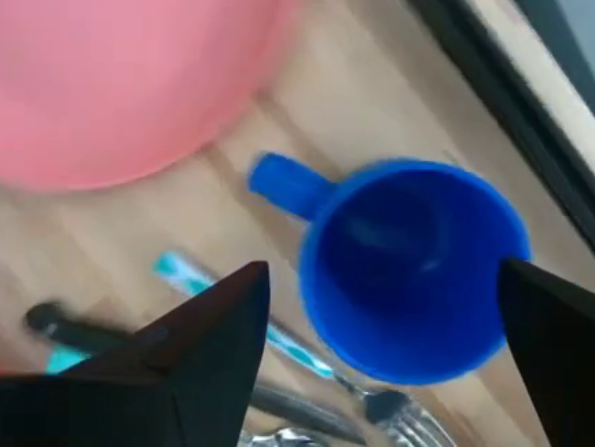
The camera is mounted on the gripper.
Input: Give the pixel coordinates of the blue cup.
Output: column 408, row 268
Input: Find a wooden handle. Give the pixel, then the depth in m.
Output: This photo doesn't show any wooden handle.
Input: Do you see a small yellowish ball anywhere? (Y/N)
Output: N
